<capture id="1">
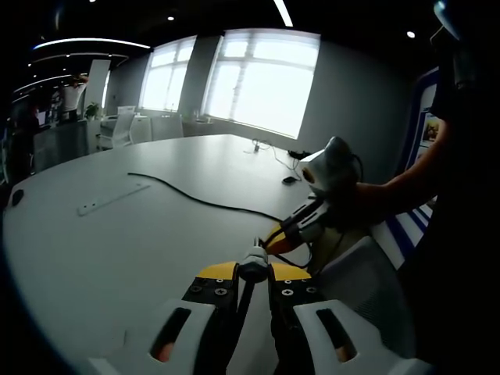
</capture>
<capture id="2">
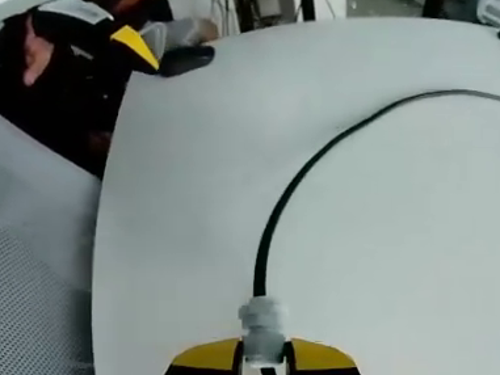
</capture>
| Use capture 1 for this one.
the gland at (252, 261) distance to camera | 0.11m |
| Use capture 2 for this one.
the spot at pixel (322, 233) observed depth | 0.21m |
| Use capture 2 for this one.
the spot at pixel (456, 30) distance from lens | 0.45m |
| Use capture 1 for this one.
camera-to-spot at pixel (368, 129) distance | 1.77m |
